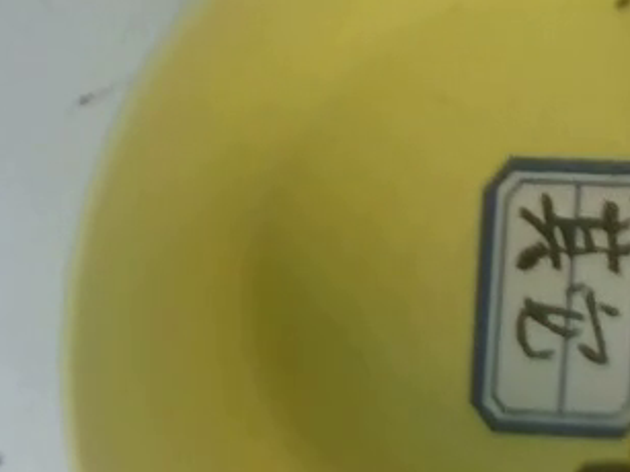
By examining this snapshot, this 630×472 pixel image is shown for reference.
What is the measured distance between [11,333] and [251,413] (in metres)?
0.040

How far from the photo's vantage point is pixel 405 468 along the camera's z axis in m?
0.171

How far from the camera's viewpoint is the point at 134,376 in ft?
0.463

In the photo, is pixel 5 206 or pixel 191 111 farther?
pixel 5 206

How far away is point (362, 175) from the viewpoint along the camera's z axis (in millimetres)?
166

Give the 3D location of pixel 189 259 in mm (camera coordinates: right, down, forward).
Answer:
(-15, 3, 152)

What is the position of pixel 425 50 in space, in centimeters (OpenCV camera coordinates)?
(1.4, -2.4, 16.4)

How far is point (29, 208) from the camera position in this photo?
176mm

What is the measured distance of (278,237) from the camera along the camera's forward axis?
0.164m

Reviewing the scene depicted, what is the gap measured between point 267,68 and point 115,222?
30 millimetres

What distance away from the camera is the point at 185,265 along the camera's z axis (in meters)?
0.152

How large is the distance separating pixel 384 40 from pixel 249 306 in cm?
3.9

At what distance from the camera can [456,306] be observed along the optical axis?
0.169m

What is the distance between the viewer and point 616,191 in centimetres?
16.7

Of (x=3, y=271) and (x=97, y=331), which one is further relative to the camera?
(x=3, y=271)

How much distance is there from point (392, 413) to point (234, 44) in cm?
5.8

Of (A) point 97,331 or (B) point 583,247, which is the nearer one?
(A) point 97,331

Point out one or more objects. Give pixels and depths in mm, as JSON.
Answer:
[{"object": "bowl", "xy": [269, 329], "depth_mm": 167}]
